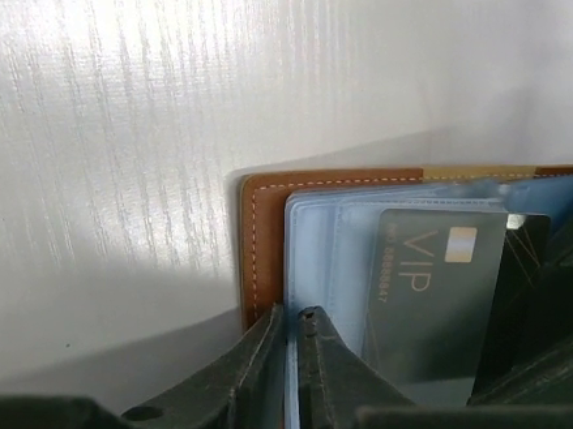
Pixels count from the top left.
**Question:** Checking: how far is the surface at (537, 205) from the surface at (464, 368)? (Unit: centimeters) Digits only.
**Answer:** 5.8

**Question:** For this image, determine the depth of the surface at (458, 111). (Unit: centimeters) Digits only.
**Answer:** 19.9

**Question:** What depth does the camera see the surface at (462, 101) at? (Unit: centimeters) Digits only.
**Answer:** 20.0

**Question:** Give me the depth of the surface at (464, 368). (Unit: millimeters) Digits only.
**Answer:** 162

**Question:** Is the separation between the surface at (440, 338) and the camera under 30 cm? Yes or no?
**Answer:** yes

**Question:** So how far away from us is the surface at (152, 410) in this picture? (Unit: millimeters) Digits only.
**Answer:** 75

